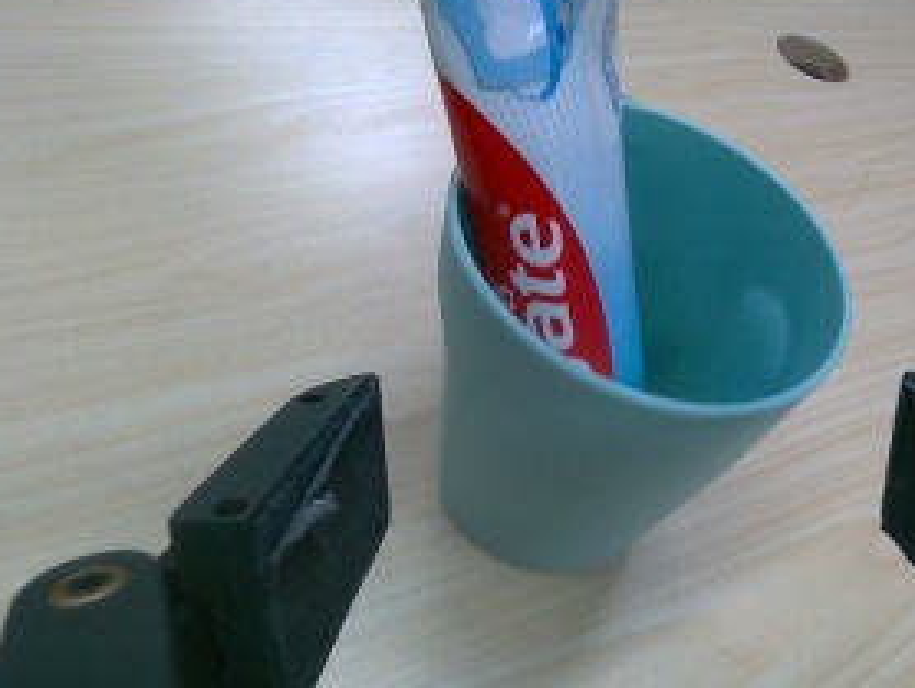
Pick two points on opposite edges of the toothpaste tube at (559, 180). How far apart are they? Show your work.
Physical size: about 3.2 cm
Endpoints: (462, 187), (623, 176)
Size in the image = sqrt((623 - 462)^2 + (187 - 176)^2) = 161 px
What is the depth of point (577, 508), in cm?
16.1
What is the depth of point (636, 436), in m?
0.128
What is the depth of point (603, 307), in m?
0.145
